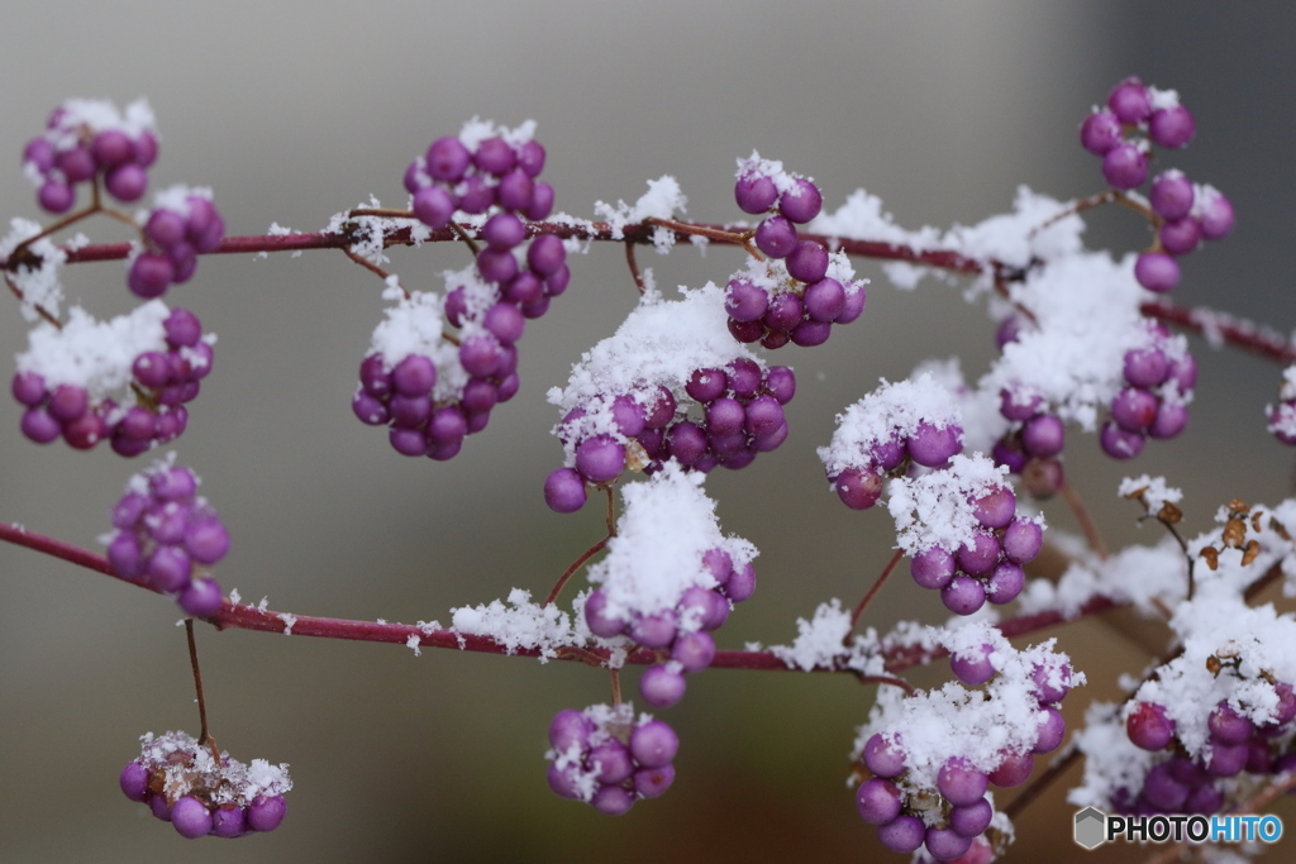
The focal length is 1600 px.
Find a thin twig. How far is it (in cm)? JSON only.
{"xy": [199, 691], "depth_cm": 13.8}
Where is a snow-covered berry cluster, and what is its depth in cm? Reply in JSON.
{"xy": [471, 297], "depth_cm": 12.3}
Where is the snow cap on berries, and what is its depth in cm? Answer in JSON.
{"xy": [662, 544], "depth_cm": 12.4}
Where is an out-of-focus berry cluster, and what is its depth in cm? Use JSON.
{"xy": [1168, 190], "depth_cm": 15.4}
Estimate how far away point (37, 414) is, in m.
0.12
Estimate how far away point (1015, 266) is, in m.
0.17
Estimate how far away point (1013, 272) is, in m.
0.17
